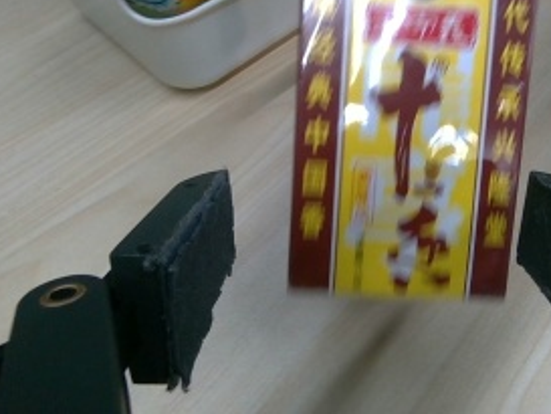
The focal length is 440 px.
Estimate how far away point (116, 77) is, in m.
0.241
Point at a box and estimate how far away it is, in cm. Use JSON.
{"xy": [420, 3], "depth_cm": 11.1}
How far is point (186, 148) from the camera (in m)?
0.213
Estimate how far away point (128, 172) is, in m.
0.205
